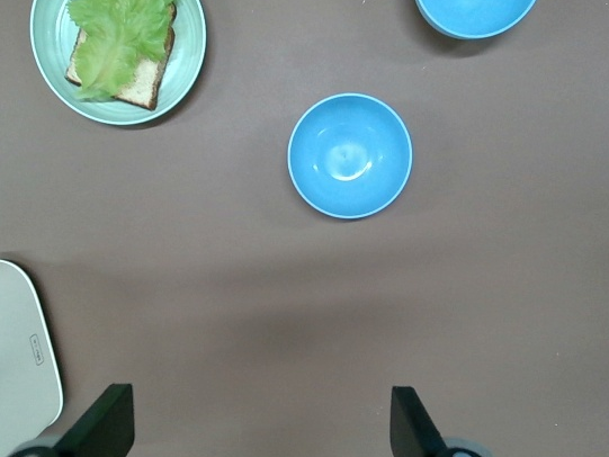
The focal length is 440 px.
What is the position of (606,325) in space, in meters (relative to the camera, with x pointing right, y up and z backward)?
(0.379, -0.122, -0.554)

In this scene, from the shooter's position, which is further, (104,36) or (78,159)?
(78,159)

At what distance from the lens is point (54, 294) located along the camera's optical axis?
0.546 meters

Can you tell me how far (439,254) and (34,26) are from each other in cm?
54.2

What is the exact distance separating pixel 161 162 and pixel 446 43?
36.4cm

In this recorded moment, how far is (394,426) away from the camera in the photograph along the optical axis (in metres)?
0.145

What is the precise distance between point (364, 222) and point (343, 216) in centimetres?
5.3

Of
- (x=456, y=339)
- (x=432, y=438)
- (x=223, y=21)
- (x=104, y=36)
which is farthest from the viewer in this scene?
(x=456, y=339)

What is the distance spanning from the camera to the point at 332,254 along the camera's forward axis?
54.1cm

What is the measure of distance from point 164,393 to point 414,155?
439mm

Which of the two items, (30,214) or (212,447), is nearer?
(30,214)

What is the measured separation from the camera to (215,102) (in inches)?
20.30

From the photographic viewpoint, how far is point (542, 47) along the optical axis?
50.8 centimetres

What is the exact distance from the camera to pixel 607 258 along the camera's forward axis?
542 millimetres

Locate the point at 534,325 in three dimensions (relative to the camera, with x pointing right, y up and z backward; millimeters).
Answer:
(289, -123, -553)

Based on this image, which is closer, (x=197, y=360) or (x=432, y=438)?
(x=432, y=438)

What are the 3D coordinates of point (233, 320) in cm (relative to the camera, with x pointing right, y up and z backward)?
(-9.0, -11.6, -55.1)

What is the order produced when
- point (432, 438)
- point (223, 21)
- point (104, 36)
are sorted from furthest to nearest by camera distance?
point (223, 21)
point (104, 36)
point (432, 438)

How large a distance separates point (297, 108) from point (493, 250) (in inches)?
11.59

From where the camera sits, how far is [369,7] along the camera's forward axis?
0.502m

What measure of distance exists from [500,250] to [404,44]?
272mm

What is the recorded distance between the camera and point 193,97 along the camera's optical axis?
51.4 centimetres

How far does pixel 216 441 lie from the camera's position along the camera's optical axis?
57.4 cm
